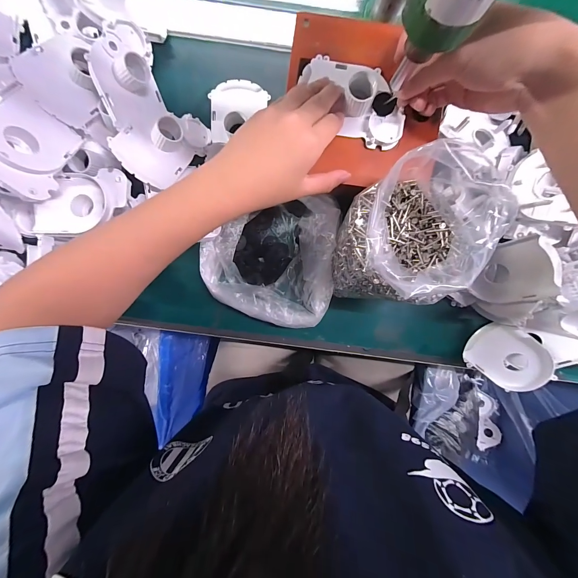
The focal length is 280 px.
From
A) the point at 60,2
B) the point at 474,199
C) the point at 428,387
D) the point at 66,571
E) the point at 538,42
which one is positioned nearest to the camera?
the point at 66,571

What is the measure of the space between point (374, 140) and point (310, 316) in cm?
19.1

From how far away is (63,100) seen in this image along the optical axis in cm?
28.1

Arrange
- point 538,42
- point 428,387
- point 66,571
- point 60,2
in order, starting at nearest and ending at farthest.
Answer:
point 66,571
point 538,42
point 60,2
point 428,387

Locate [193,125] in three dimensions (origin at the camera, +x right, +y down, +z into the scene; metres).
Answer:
(-0.109, -0.188, 0.323)

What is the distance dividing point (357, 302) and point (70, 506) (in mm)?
302

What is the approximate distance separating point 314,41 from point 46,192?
28.6 cm

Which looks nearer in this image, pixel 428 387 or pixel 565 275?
pixel 565 275

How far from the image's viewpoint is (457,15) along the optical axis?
148 mm

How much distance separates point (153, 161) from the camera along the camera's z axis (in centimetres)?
29.9

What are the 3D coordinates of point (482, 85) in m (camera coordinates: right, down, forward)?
(0.142, -0.150, 0.207)

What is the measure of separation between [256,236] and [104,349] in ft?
0.627

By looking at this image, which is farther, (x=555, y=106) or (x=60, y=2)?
(x=60, y=2)

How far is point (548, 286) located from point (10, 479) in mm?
450

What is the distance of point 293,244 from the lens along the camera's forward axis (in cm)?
34.7

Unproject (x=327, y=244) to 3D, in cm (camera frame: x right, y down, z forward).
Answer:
(3.8, -4.4, 27.8)

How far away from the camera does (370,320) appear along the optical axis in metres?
0.351

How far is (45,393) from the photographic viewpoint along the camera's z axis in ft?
0.625

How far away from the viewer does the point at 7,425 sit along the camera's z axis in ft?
0.564

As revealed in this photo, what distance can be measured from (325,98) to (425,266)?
0.170m

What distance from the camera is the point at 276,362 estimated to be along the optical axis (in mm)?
507

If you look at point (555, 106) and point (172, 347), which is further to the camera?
point (172, 347)

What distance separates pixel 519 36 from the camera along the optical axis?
181 mm
